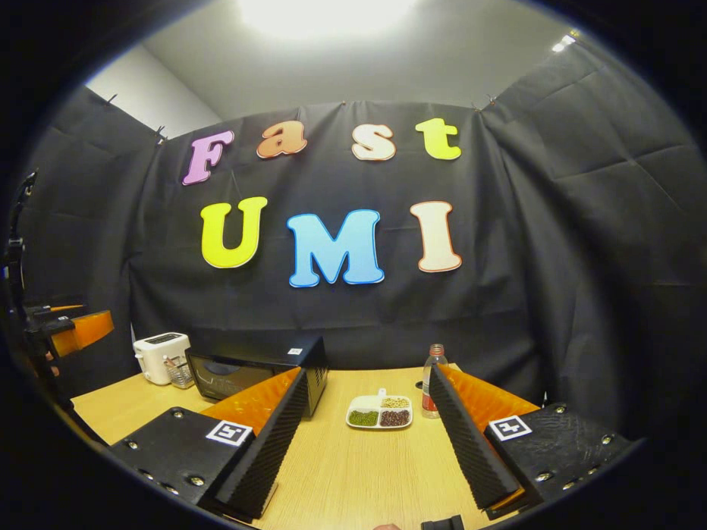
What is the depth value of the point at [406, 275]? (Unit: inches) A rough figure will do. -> 32 inches
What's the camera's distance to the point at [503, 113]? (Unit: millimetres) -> 764 millimetres
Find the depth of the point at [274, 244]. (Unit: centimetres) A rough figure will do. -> 87 centimetres
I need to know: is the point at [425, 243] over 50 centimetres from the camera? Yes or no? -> Yes
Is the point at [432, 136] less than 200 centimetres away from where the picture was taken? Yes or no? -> Yes
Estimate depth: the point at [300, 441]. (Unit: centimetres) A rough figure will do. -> 37 centimetres
